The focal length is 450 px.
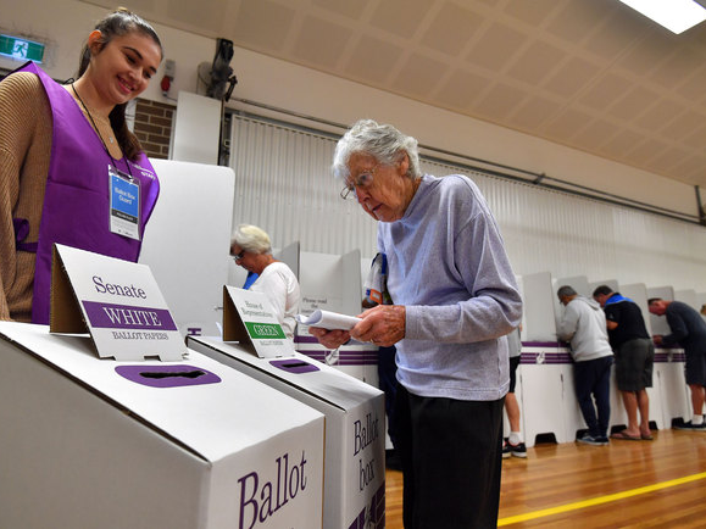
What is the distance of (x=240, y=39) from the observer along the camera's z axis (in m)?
3.92

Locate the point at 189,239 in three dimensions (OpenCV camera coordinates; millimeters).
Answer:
(-989, -151, 2684)

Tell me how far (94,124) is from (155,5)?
135 inches

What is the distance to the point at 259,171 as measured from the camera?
3.89 meters

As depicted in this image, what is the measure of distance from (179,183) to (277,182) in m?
1.32

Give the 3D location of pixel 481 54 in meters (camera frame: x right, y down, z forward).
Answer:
(1.26, -2.06, 4.38)

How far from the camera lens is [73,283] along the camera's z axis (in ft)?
1.54

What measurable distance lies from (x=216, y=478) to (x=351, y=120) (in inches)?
176

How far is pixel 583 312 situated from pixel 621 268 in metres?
2.62

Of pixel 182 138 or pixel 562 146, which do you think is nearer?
pixel 182 138

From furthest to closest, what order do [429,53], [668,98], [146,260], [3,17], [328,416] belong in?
[668,98]
[429,53]
[3,17]
[146,260]
[328,416]

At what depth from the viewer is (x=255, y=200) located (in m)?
3.81

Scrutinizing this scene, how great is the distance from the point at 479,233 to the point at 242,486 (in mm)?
616

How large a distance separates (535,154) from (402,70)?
2221 mm

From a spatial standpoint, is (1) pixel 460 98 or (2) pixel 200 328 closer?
(2) pixel 200 328

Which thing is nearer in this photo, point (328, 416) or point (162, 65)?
point (328, 416)

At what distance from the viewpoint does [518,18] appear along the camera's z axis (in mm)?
4031

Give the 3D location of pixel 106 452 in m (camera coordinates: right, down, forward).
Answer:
(-0.19, 0.14, 0.33)

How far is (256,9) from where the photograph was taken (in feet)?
12.0

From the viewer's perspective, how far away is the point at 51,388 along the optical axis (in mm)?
367

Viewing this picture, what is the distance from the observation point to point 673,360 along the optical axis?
4.98 meters

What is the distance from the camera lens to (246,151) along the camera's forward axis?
152 inches

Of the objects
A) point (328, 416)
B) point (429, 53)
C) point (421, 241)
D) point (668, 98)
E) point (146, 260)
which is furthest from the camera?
point (668, 98)
